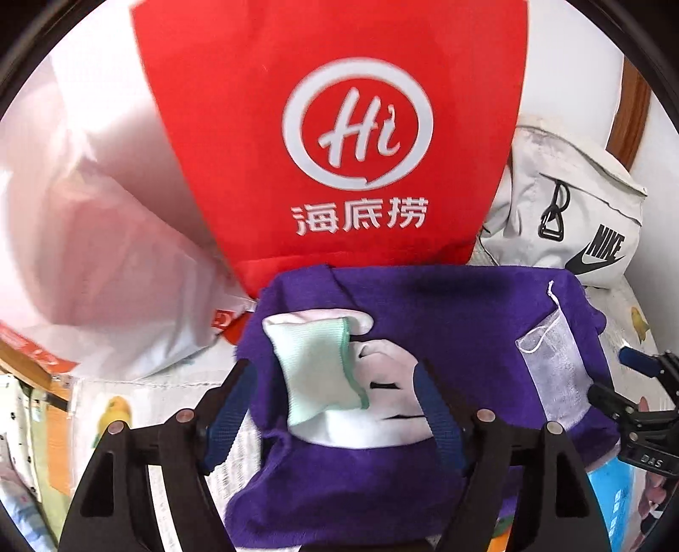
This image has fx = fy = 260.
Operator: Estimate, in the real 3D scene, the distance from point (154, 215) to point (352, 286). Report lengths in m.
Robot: 0.18 m
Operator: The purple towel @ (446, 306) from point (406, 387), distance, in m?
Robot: 0.10 m
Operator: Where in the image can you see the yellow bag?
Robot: no yellow bag in view
